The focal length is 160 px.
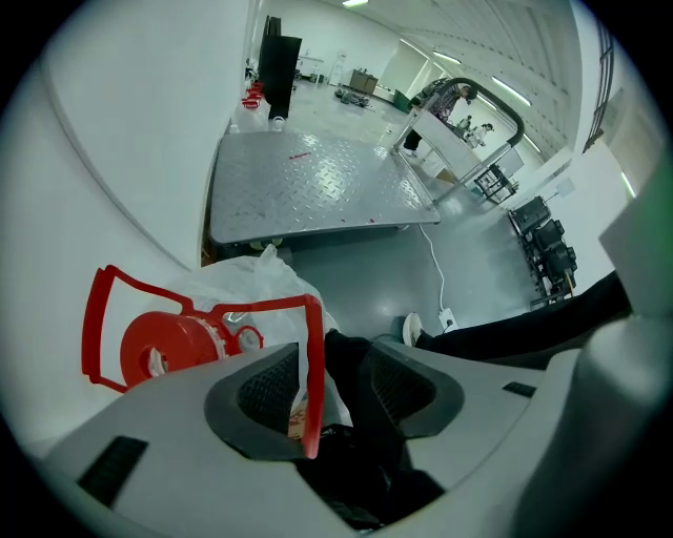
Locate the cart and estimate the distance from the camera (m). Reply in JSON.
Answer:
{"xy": [315, 179], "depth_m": 0.573}

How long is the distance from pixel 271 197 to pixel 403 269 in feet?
2.21

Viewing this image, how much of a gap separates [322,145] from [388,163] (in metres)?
0.39

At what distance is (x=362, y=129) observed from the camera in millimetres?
2008

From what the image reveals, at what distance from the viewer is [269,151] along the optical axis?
1.841 ft

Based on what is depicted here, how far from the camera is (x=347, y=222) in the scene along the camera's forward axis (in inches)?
21.44

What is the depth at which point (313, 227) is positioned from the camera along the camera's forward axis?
493 millimetres

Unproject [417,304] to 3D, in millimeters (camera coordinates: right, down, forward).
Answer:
(410, 179, 721)

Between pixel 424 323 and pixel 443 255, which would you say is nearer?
pixel 424 323

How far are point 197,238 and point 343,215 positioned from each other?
474mm

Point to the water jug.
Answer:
(168, 352)

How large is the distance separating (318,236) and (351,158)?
1.470 ft

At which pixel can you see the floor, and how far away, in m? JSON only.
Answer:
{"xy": [410, 278], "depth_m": 0.763}

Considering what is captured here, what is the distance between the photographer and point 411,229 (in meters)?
0.91

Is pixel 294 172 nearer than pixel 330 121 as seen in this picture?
Yes

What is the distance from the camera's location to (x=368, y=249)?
2.451 ft

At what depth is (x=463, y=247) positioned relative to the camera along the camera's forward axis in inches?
41.80

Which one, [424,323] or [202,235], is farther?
[424,323]

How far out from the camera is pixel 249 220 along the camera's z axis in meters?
0.43

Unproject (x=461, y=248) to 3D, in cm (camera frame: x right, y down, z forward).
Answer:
(98.5, -15.3, 104.4)
